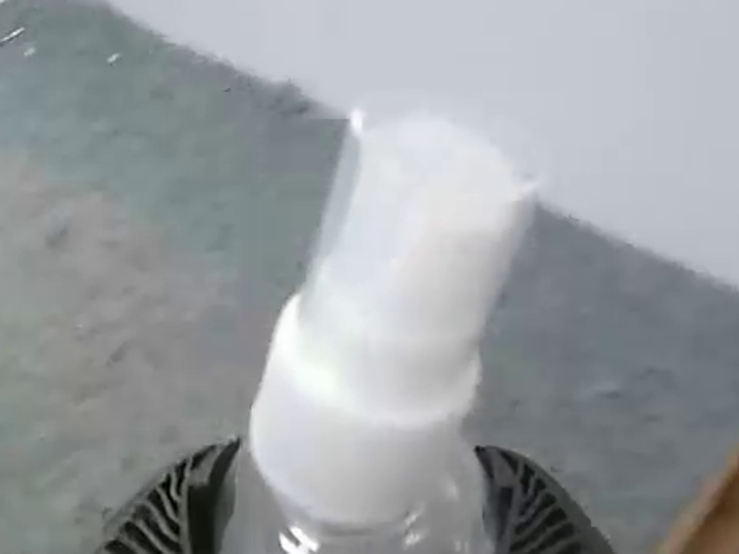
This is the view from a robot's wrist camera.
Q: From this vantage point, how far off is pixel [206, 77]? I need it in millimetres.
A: 713 millimetres
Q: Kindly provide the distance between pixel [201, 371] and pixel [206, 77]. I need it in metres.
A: 0.332 metres
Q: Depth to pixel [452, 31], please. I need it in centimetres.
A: 62.3 centimetres
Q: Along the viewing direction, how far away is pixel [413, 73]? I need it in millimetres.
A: 664 millimetres
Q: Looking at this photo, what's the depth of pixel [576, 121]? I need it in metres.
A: 0.607 metres
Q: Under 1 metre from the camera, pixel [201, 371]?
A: yes
